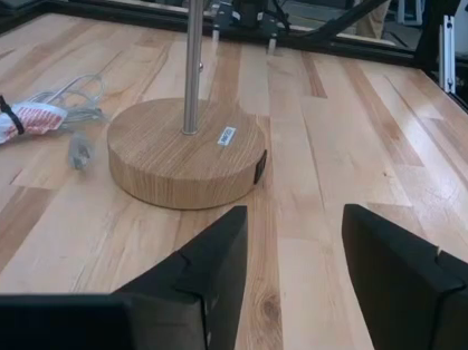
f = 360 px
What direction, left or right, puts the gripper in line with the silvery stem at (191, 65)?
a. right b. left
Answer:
b
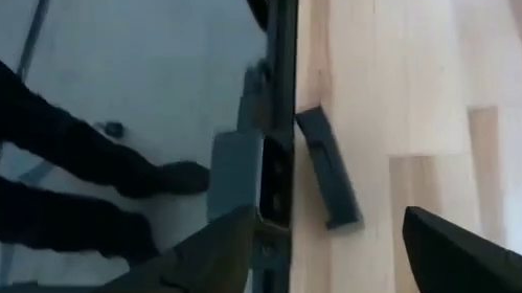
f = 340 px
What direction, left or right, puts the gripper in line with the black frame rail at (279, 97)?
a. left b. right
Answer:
a
